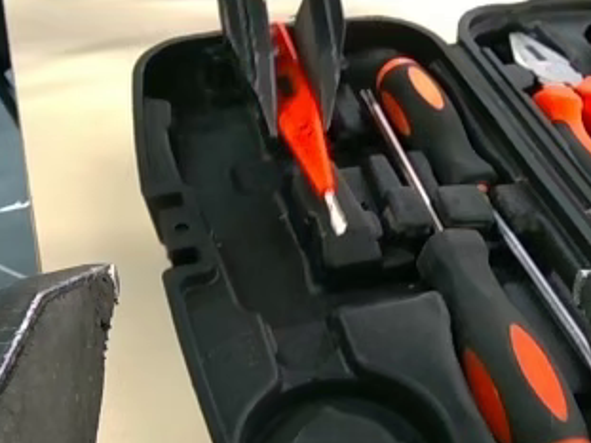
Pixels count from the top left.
From where the picture was taken, the spot at x=59, y=90 is about 351 mm away.
The distance from the camera to the spot at x=73, y=128 comes out to 330 mm.
Measured from the camera, the farther of the spot at x=451, y=282 and the spot at x=439, y=398 is the spot at x=451, y=282.
The distance between the lens and the spot at x=257, y=248 is 269 mm.
